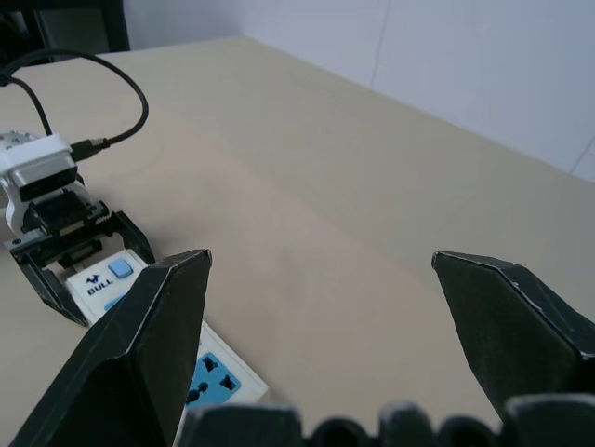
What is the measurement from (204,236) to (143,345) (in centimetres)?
33.6

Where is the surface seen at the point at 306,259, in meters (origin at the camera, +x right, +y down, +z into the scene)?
(0.014, 0.038, 0.382)

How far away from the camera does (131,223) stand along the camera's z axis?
0.335 metres

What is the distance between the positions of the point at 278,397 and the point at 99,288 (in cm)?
16.0

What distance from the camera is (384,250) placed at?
40.5 cm

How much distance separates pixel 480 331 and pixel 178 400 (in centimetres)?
6.6

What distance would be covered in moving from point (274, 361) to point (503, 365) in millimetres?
237

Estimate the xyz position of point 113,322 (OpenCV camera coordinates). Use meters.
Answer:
(-0.031, 0.017, 0.063)

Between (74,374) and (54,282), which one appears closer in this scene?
(74,374)

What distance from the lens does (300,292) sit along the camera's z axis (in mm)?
347

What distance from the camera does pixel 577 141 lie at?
585 mm

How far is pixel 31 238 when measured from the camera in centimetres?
29.0

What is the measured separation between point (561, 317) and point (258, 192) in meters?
0.409

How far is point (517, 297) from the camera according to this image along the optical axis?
69 mm

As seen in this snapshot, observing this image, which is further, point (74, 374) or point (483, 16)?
point (483, 16)

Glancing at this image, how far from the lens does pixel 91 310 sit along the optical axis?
27.0cm

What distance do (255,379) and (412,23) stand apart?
2.295ft

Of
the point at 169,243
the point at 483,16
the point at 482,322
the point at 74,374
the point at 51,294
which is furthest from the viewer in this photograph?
the point at 483,16

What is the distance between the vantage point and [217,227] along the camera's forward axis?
15.79 inches

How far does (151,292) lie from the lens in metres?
0.069

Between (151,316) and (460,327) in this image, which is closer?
(151,316)

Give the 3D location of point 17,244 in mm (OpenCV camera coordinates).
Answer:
(-215, 17, 284)

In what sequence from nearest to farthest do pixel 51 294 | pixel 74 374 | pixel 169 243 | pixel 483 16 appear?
pixel 74 374, pixel 51 294, pixel 169 243, pixel 483 16
